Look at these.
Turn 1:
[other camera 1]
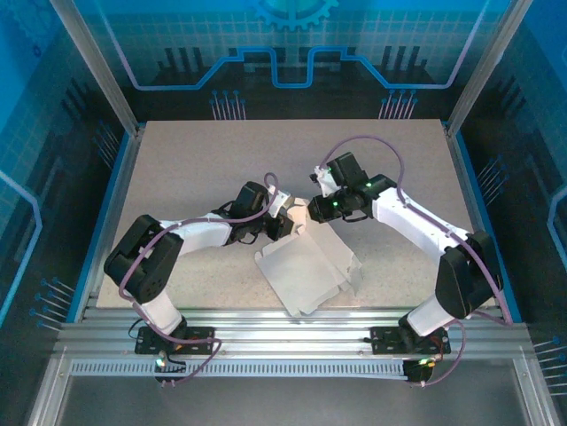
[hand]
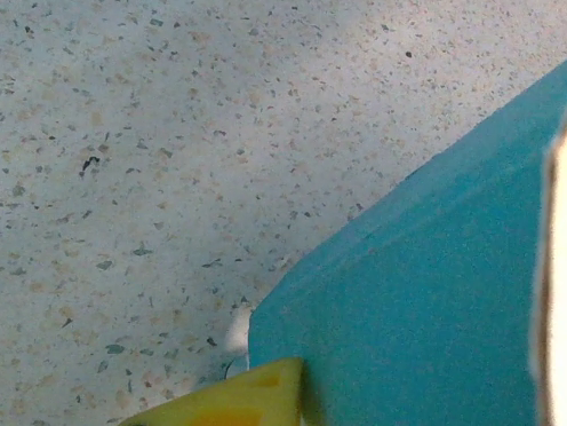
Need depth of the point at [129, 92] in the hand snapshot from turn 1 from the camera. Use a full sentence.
The point at [129, 92] in the hand snapshot from turn 1 appears at a camera distance of 0.166 m.
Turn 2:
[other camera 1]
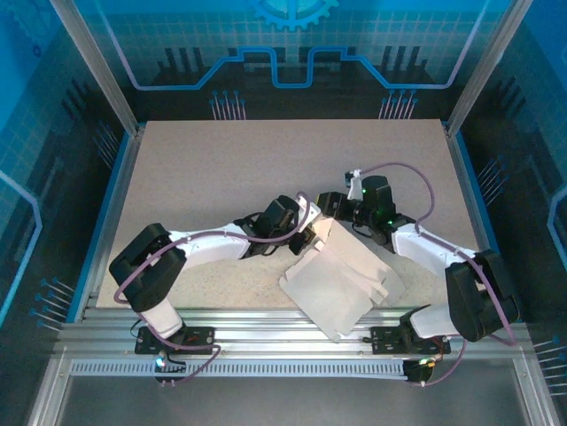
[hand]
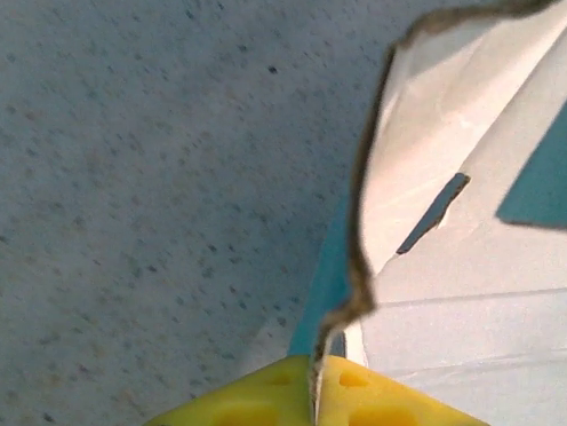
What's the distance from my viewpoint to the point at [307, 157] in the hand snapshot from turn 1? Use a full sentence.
Seen from the camera, the point at [307, 157] in the hand snapshot from turn 1 lies at a depth of 0.183 m.
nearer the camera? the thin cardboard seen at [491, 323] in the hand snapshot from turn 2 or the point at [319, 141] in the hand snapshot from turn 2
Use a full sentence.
Out of the thin cardboard seen at [491, 323] in the hand snapshot from turn 2 and the point at [319, 141] in the hand snapshot from turn 2, closest to the camera is the thin cardboard seen at [491, 323] in the hand snapshot from turn 2.
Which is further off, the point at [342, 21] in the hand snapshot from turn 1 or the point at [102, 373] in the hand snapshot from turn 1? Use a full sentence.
Of the point at [342, 21] in the hand snapshot from turn 1 and the point at [102, 373] in the hand snapshot from turn 1, the more remote from the camera is the point at [342, 21] in the hand snapshot from turn 1.
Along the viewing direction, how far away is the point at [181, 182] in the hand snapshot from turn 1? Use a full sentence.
From the lens, the point at [181, 182] in the hand snapshot from turn 1 is about 0.162 m away.
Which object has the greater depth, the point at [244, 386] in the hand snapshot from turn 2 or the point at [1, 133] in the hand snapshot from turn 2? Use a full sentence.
Ranking the point at [244, 386] in the hand snapshot from turn 2 and the point at [1, 133] in the hand snapshot from turn 2 by depth, the farther comes out as the point at [1, 133] in the hand snapshot from turn 2.
